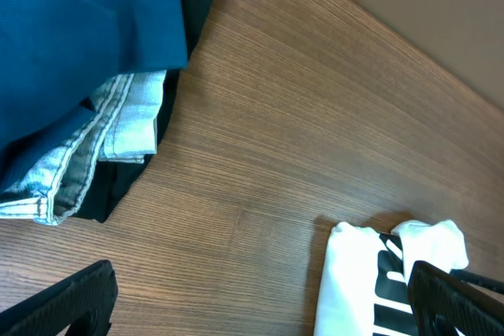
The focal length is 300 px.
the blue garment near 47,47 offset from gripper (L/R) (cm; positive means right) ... -10.2
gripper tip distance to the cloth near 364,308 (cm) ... 27.1
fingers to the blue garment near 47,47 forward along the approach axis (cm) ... 8.1
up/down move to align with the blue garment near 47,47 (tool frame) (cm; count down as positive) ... -6.2
